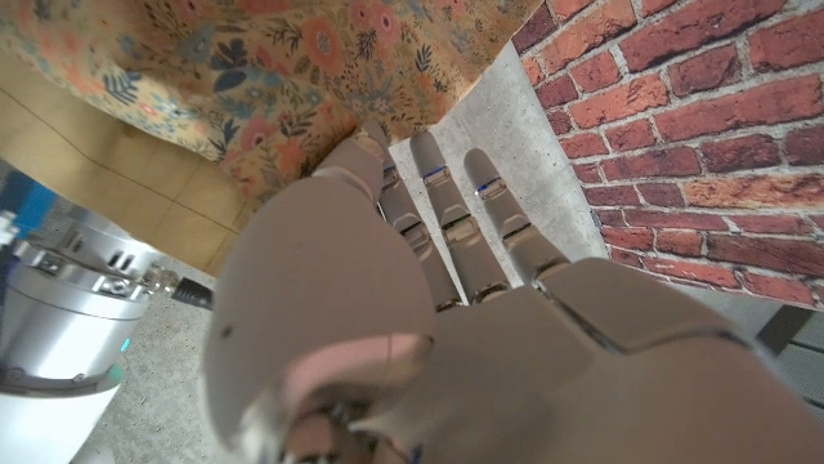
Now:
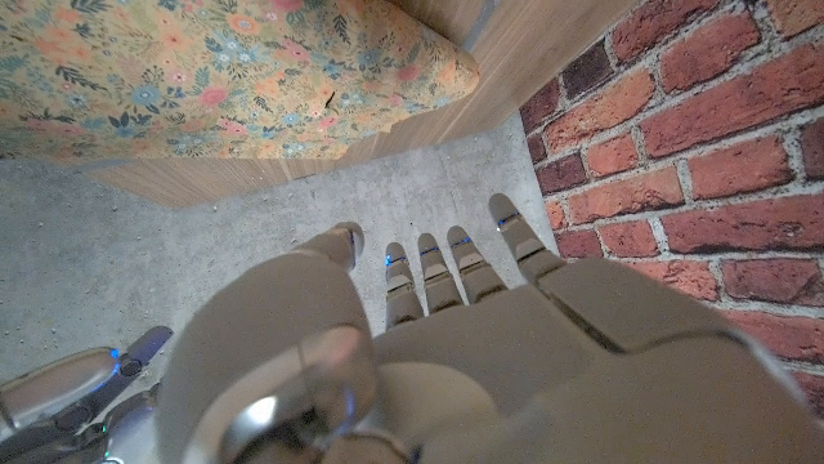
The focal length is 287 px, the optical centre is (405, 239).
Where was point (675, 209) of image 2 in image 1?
[630, 31]
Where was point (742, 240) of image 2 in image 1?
[682, 43]
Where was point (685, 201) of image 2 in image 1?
[637, 21]
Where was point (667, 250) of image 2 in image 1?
[627, 72]
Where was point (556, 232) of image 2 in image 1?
[535, 88]
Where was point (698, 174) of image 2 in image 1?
out of view
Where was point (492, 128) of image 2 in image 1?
out of view
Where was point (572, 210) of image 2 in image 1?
[546, 62]
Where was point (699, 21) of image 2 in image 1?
out of view
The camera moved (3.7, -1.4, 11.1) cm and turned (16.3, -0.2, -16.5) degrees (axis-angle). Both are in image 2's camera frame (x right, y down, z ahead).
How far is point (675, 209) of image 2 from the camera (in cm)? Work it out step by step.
In image 1: (630, 31)
Lens distortion: small, but non-square pixels can throw off triangulation
Depth ≈ 42.3 cm
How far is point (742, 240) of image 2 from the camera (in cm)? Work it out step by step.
In image 1: (682, 43)
Lens distortion: small, but non-square pixels can throw off triangulation
Depth ≈ 36.7 cm
